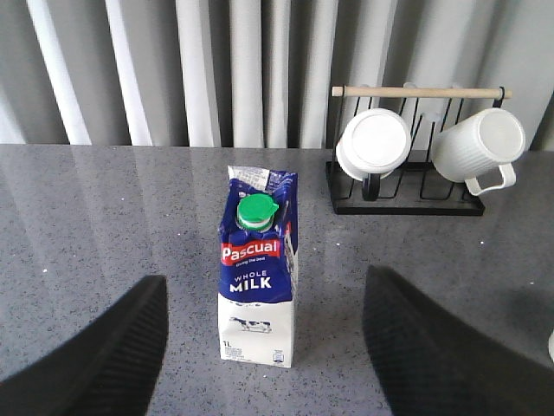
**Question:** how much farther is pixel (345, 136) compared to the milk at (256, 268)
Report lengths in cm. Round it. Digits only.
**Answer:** 20

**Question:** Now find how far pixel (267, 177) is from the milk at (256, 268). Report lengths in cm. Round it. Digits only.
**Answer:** 8

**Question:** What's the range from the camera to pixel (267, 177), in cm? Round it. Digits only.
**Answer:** 38

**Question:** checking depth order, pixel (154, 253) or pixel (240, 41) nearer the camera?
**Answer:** pixel (154, 253)

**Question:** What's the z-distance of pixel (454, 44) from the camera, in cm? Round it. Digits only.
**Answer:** 68

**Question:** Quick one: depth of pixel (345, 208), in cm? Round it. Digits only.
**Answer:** 65

